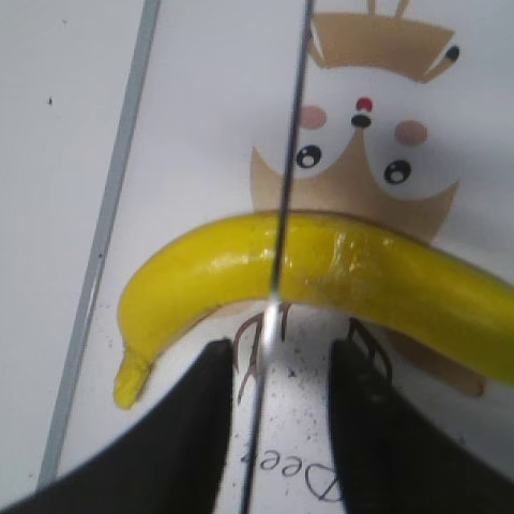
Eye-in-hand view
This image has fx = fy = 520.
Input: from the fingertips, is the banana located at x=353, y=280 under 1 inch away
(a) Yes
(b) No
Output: b
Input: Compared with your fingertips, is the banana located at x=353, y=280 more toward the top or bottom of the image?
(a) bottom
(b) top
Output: b
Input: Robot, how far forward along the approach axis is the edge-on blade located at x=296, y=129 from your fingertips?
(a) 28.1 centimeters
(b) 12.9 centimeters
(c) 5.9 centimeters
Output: b
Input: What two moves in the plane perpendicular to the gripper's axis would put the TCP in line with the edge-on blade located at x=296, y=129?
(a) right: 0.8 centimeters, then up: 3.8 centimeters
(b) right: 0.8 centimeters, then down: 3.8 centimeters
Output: a
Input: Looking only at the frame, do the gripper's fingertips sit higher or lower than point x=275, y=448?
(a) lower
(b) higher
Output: b
